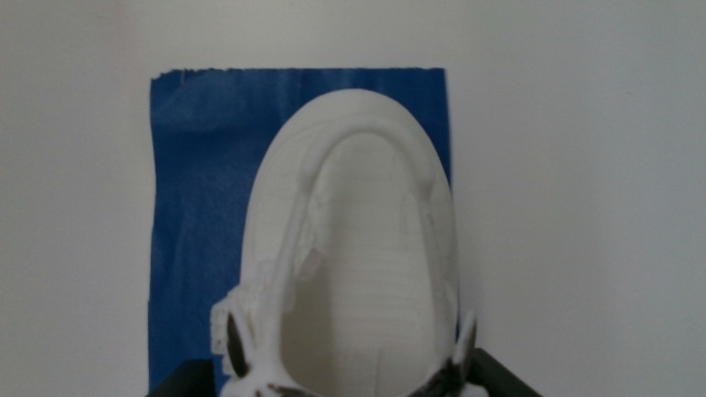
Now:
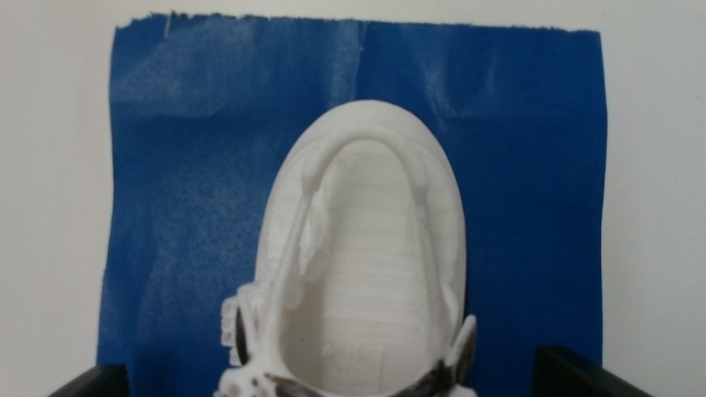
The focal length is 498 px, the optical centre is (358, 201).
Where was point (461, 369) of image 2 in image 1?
on the gripper
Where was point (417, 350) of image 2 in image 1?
moved
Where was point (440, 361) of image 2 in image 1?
moved
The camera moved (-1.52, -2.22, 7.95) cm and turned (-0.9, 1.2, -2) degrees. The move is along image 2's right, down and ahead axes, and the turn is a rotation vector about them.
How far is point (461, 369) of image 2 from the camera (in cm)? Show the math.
Match in image 1: it moves with the camera, so can't triangulate
Estimated depth ≈ 10.5 cm
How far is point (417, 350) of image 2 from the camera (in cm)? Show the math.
Match in image 1: it moved, so can't triangulate
Estimated depth ≈ 10.5 cm
